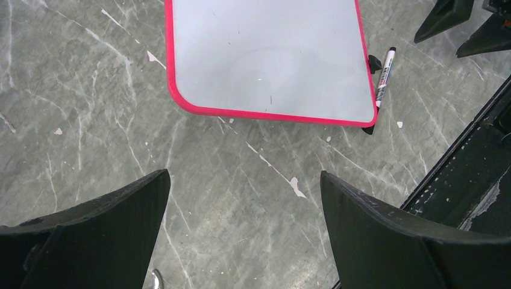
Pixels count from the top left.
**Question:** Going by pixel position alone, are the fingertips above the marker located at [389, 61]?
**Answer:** Nope.

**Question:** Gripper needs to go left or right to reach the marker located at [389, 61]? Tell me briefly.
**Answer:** Confirmed: right.

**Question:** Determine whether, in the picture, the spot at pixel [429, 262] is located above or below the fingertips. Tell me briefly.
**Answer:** In the picture, the spot at pixel [429, 262] is below the fingertips.

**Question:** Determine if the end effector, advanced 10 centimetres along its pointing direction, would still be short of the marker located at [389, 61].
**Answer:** yep

